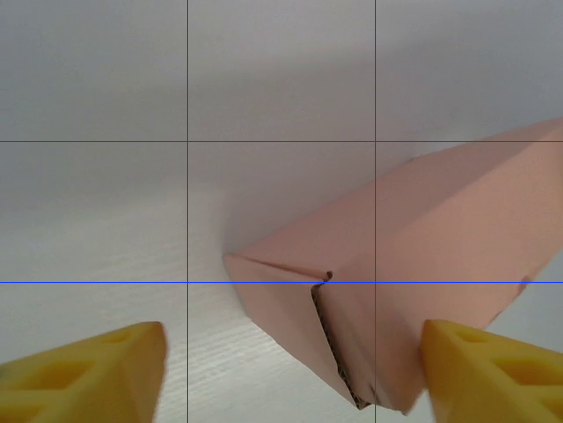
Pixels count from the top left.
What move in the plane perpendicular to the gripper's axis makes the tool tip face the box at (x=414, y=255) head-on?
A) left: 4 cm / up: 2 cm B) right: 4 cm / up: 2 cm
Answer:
B
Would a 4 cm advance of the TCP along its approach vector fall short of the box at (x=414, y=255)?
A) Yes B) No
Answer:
B
